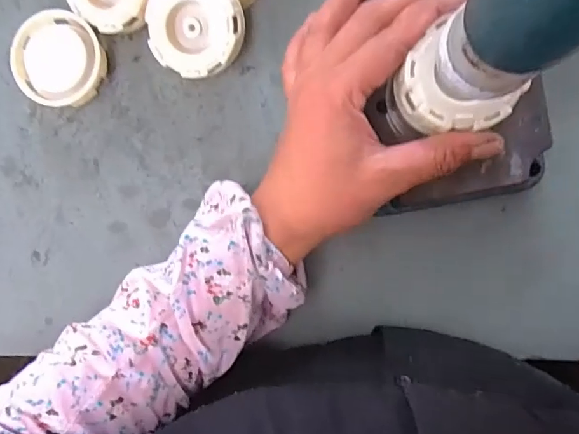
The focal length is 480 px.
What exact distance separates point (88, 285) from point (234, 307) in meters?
0.130

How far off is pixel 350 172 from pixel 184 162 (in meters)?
0.130

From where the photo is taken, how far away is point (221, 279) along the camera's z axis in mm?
268

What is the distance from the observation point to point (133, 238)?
33.5 cm

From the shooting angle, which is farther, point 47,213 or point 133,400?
point 47,213

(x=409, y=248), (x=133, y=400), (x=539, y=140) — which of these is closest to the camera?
(x=133, y=400)

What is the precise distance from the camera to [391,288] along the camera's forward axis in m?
0.340

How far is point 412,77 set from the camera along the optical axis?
263 mm

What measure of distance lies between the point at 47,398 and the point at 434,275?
0.258 m

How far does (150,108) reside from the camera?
337mm

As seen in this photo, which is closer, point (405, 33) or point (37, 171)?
point (405, 33)

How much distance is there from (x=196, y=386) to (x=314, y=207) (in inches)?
5.09

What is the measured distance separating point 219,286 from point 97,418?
3.92 inches

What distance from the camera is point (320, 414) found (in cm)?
22.1

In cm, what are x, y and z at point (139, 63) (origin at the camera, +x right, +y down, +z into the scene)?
(-10.8, -11.0, 33.7)

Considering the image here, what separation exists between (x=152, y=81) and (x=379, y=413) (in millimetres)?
259

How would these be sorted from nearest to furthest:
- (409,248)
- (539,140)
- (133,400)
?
(133,400)
(539,140)
(409,248)

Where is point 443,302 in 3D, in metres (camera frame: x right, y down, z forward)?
(0.104, 0.059, 0.342)

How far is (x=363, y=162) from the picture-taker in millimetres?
266

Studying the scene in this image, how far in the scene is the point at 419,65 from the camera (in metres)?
0.261

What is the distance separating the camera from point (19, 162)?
335mm

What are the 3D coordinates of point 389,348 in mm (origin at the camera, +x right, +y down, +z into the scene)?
(60, 81, 298)
